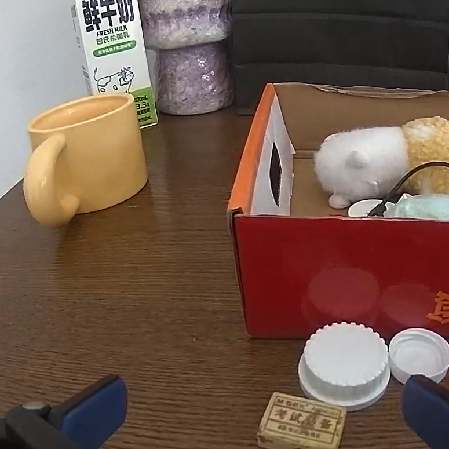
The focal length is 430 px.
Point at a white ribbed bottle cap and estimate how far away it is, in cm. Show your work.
Position in the image: (343, 362)
Edges: (303, 351), (389, 378)
Span in the image = √((389 - 303)² + (378 - 351)²) = 90 px
True span ≈ 3.9 cm
Distance from the camera = focal length · true span / span in the image = 430 · 3.9 / 90 = 18.6 cm
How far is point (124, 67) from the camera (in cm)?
44.7
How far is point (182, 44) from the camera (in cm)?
45.7
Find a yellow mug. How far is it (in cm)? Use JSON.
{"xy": [86, 163], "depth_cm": 30.5}
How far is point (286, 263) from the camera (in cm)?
17.9
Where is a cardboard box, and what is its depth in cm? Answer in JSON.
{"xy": [311, 265], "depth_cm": 17.9}
